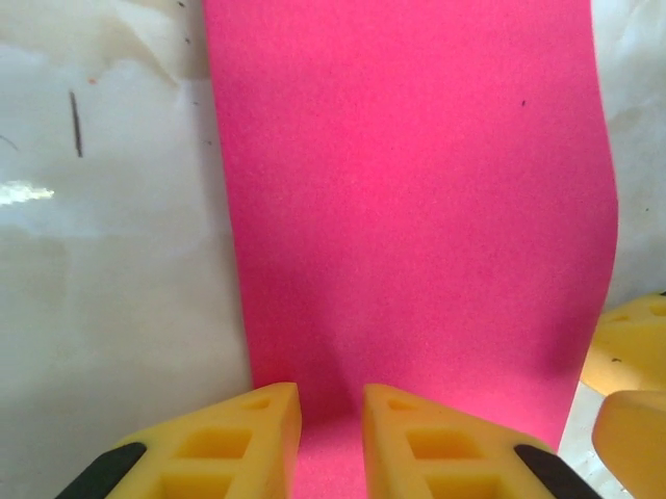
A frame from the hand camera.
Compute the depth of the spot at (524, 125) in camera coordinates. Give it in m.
0.10 meters
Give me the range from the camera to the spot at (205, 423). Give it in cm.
7 centimeters
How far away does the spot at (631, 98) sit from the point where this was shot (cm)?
12 centimeters
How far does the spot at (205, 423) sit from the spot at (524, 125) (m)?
0.10 meters
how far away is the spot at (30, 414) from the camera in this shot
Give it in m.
0.07 meters
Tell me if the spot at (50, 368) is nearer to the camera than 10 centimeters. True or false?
true
